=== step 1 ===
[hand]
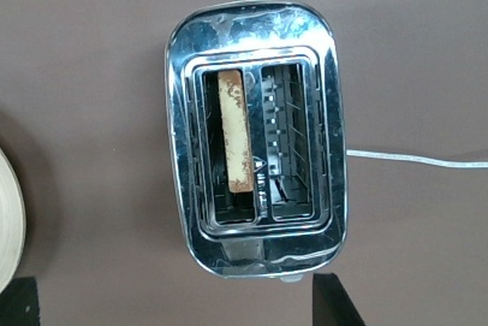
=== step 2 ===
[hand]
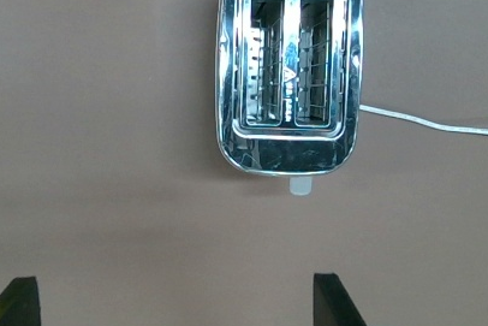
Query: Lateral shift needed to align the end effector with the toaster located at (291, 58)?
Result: 10.5 cm right.
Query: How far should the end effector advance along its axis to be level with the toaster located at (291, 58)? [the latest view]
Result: Approx. 34.7 cm.
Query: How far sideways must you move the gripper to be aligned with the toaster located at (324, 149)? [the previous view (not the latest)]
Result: 11.9 cm right.
